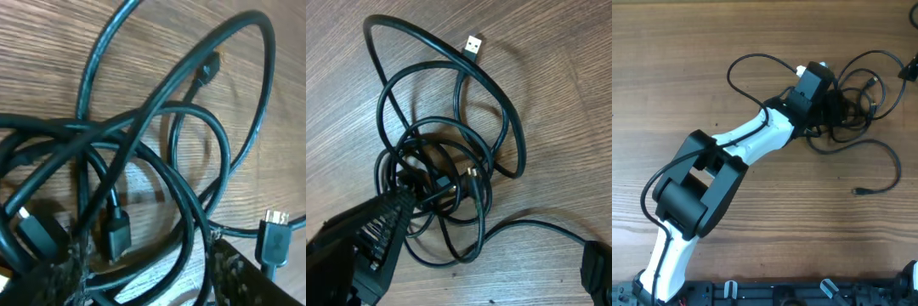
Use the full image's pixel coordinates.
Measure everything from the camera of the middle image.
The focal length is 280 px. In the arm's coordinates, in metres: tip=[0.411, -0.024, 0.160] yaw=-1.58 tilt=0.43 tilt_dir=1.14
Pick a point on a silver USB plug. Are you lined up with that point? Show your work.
Silver USB plug: pixel (473, 43)
Where the gripper would land: (547, 147)
Gap right in the image ≈ -0.070 m
Gap up in the image ≈ 0.089 m
Image right, in the arm's axes = (cos(yaw), sin(yaw)) = (cos(-1.58), sin(-1.58)) = (-0.009, -1.000)
Image up, in the arm's axes = (-sin(yaw), cos(yaw)) = (1.000, -0.009)
Move = gap right · image right + gap up · image up = -0.070 · (-0.009, -1.000) + 0.089 · (1.000, -0.009) = (0.090, 0.069) m
New position = tip + move = (0.411, -0.024) + (0.090, 0.069) = (0.501, 0.045) m
Distance to move = √(0.090² + 0.069²) = 0.113 m
Lined up (within 0.02 m)? 0.113 ≥ 0.02, so no
